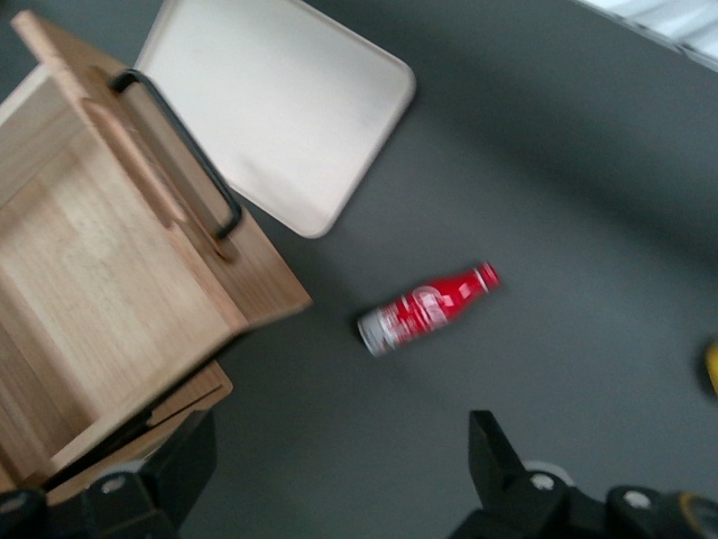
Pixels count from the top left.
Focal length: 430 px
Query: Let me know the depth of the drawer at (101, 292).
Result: 40.1 cm
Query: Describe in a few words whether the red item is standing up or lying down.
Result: lying on its side
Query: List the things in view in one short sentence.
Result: In view are a wooden drawer unit with a black handle, a cream tray, a red and white bottle, part of a yellow object, a white ribbed object in the corner and the black gripper fingers, all over a grey surface.
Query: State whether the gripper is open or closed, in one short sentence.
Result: The gripper is open.
